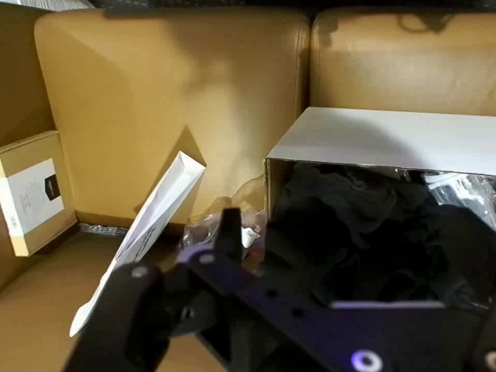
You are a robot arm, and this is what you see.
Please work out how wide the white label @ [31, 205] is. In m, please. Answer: Approximately 0.123 metres
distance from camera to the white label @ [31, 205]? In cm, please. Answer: Approximately 79.7 centimetres
